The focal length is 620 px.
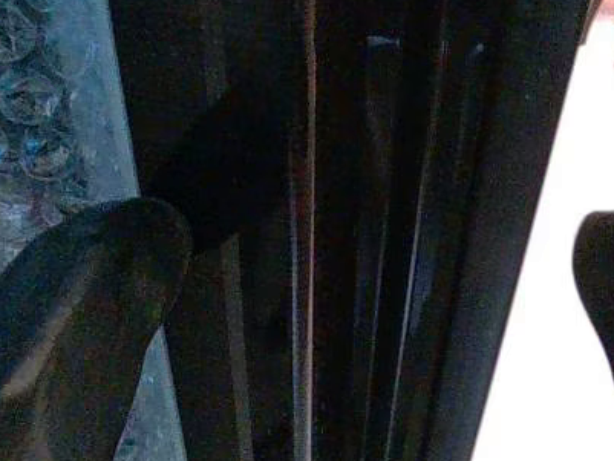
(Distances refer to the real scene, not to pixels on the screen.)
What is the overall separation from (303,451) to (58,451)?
9.2cm

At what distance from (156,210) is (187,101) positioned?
1.7cm

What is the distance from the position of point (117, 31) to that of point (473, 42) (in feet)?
0.183

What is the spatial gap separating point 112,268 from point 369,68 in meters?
0.051

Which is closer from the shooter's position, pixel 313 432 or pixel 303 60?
pixel 303 60

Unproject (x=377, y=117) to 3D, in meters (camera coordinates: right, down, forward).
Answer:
(0.012, -0.019, 0.103)

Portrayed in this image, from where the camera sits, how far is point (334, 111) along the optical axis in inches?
3.95

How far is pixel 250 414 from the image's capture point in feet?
0.443

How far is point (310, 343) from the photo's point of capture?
128 mm

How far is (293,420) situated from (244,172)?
6.5 centimetres

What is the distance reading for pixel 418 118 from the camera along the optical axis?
0.108 meters

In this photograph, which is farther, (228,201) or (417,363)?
(417,363)

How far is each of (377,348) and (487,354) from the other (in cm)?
2.9

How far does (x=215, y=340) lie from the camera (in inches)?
4.74

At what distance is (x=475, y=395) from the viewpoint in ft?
0.537

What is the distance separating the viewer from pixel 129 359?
79mm

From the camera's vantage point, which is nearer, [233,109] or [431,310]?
[233,109]

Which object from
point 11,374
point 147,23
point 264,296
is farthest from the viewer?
point 264,296

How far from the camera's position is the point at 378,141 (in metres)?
0.106

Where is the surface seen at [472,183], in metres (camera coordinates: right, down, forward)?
(0.031, -0.009, 0.115)

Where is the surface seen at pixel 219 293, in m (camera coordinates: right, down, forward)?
(-0.016, 0.011, 0.113)

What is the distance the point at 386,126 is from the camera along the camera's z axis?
105 mm

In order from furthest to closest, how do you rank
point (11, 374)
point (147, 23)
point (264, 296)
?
point (264, 296)
point (147, 23)
point (11, 374)
